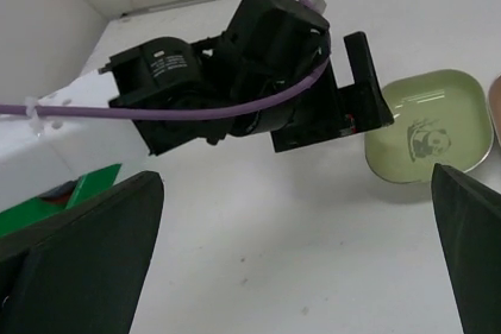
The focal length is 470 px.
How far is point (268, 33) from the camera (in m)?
0.35
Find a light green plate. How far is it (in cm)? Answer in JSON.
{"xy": [444, 126], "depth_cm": 55.9}
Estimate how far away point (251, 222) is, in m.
0.60
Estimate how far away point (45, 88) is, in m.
0.96
